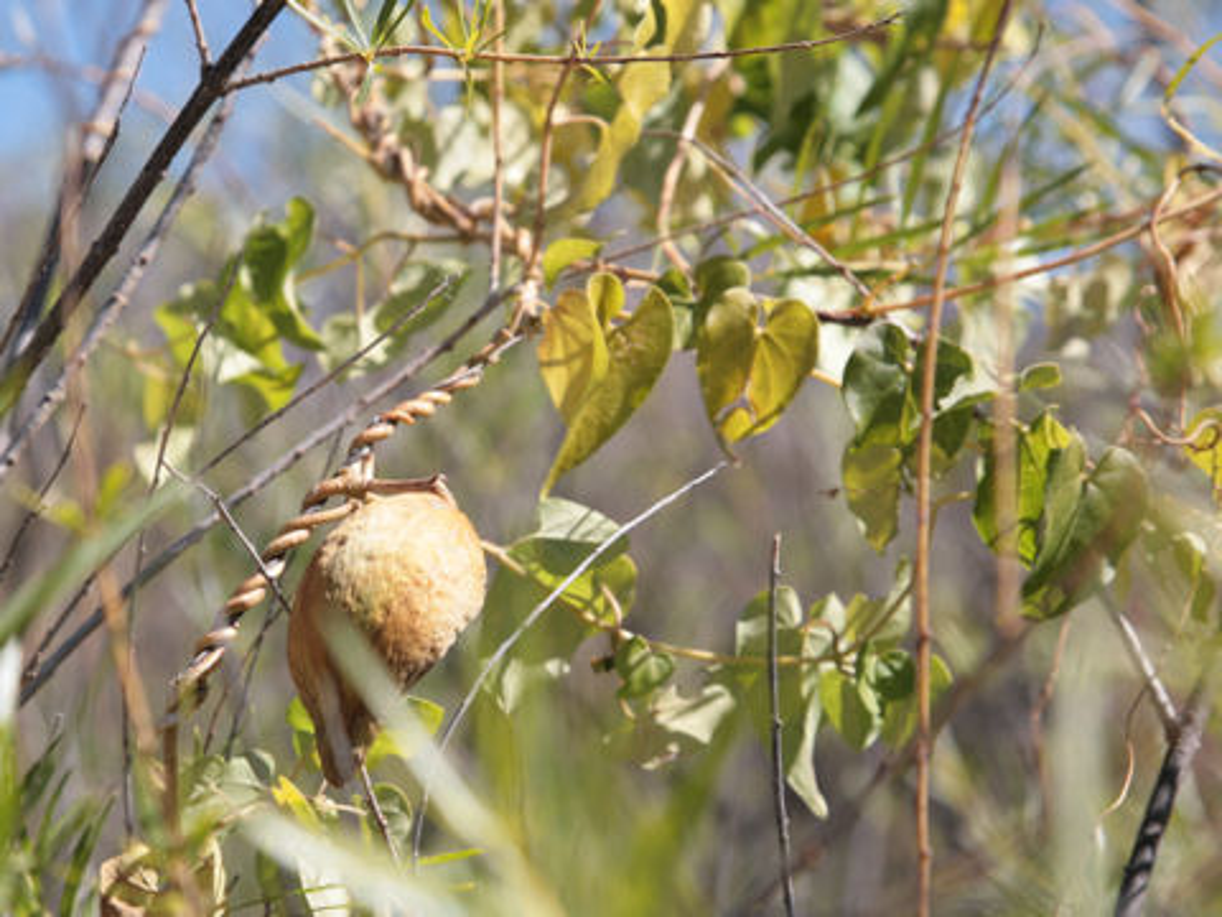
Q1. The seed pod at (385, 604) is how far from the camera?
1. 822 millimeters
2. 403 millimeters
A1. 2. 403 millimeters

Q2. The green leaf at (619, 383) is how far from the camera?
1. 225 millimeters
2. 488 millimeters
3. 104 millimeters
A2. 2. 488 millimeters

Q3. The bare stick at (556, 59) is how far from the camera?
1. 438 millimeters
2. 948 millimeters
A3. 1. 438 millimeters

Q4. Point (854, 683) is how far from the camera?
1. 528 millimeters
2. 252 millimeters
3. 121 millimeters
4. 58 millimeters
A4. 1. 528 millimeters

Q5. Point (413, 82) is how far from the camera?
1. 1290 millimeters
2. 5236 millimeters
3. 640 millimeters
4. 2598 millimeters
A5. 3. 640 millimeters

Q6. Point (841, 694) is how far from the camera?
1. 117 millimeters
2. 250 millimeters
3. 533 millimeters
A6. 3. 533 millimeters

